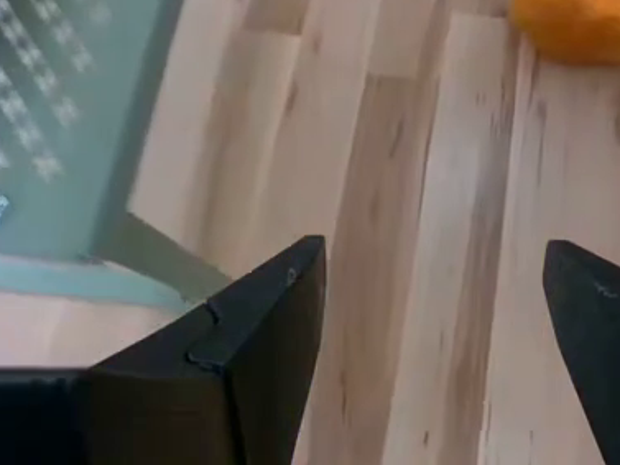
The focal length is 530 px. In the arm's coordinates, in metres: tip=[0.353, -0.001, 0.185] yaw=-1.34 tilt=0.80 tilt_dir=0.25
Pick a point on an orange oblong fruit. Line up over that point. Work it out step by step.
Orange oblong fruit: at (597, 0)
Spot straight below the gripper: (414, 367)
Error right in the image ≈ 0.097 m
Error up in the image ≈ 0.171 m
Image right, in the arm's axes = (cos(yaw), sin(yaw)) = (cos(-1.34), sin(-1.34)) = (0.229, -0.973)
Image up, in the arm's axes = (-sin(yaw), cos(yaw)) = (0.973, 0.229)
Move = error right × image right + error up × image up = 0.097 × (0.229, -0.973) + 0.171 × (0.973, 0.229) = (0.189, -0.055) m
Goal = tip + move = (0.353, -0.001) + (0.189, -0.055) = (0.542, -0.056) m
Length of the move = √(0.189² + (-0.055)²) = 0.197 m
Lined up before the move (within 0.02 m)? 0.197 ≥ 0.02, so no
